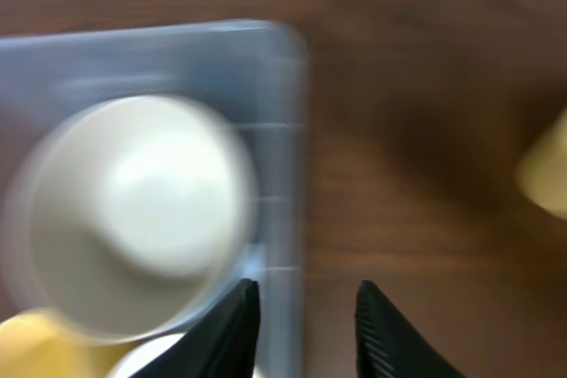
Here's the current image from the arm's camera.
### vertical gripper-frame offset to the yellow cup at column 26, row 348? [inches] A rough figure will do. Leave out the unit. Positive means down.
+5

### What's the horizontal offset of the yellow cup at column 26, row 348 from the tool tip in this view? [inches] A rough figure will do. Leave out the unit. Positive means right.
-8

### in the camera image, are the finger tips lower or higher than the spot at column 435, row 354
higher

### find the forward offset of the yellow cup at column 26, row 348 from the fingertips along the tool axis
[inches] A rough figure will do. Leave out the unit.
4

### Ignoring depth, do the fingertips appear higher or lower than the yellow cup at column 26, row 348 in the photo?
higher

